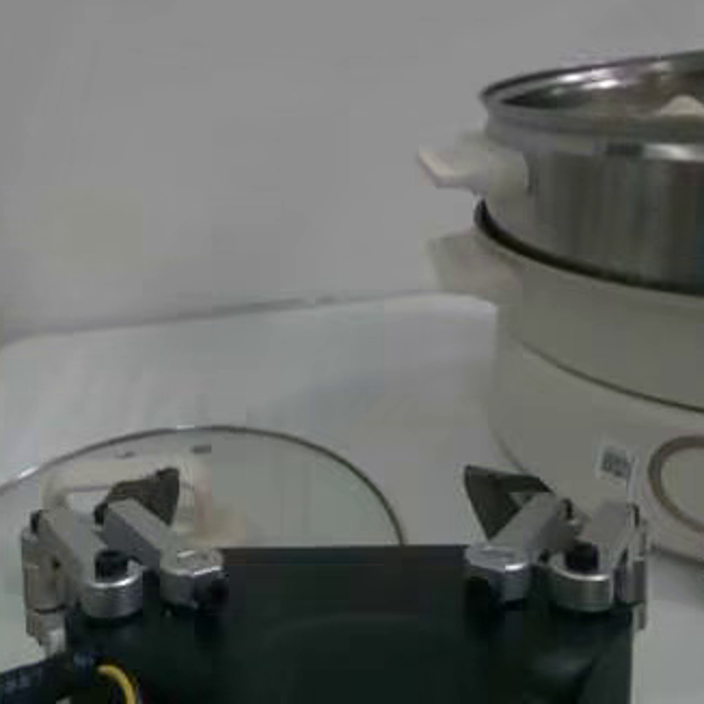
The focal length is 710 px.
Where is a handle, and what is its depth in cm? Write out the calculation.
Pixel: (476, 165)
Endpoints: (422, 164), (525, 164)
Apparent size = 525 − 422 = 103 px
Actual size ≈ 5.4 cm
Depth = focal length × actual size ÷ apparent size = 710 × 5.4 ÷ 103 = 37.2 cm
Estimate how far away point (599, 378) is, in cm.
34.5
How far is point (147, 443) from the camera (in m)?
0.502
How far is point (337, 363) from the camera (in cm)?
59.5
